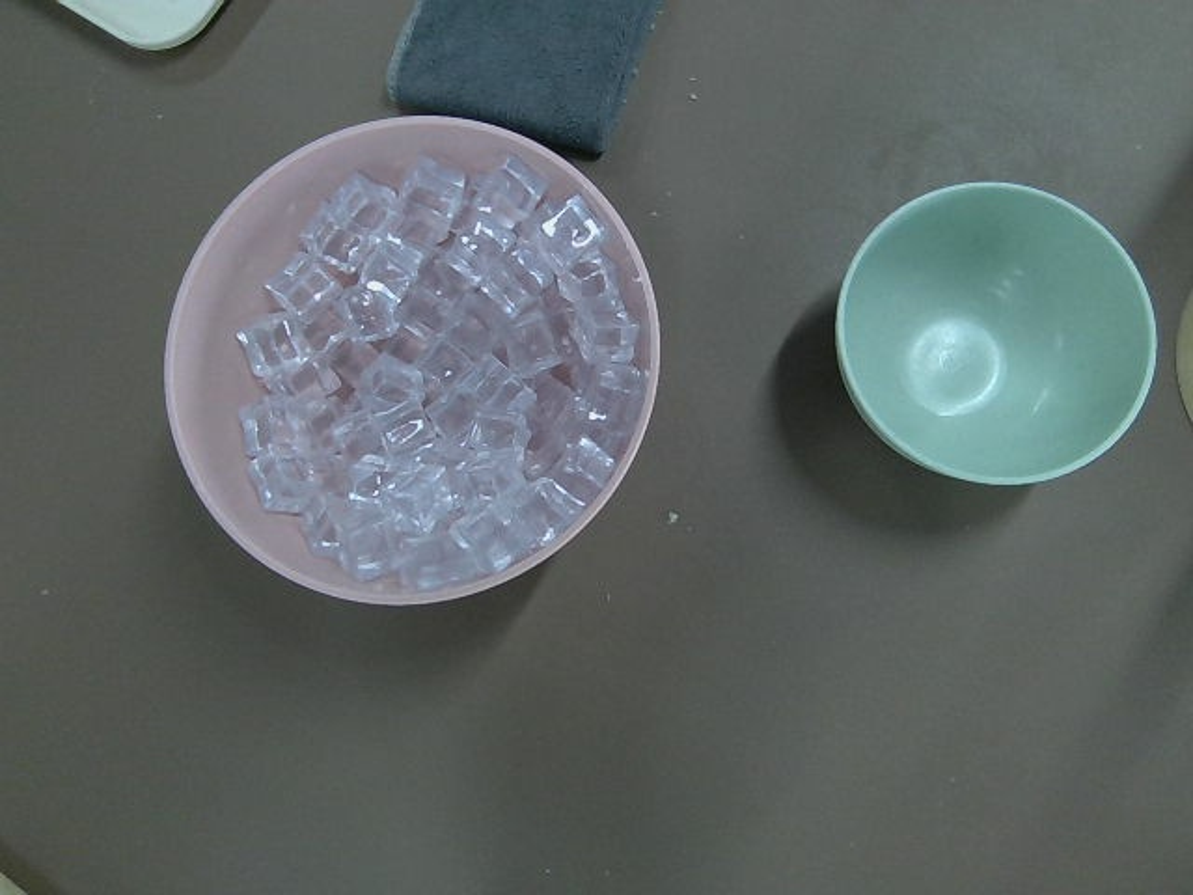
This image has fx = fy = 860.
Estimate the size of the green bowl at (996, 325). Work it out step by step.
Real size: about 13.2 cm
Edge pixels: (837, 333), (1154, 333)
Apparent size = 1154 - 837 = 317 px
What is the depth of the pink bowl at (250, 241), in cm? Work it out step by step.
Real size: about 19.6 cm
Edge pixels: (187, 473), (636, 248)
Apparent size = sqrt((636 - 187)^2 + (473 - 248)^2) = 502 px
Distance = focal length * real size / apparent size = 860 * 19.6 / 502 = 33.6 cm
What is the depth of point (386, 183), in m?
0.377
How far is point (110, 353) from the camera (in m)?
0.448
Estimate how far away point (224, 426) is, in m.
0.365
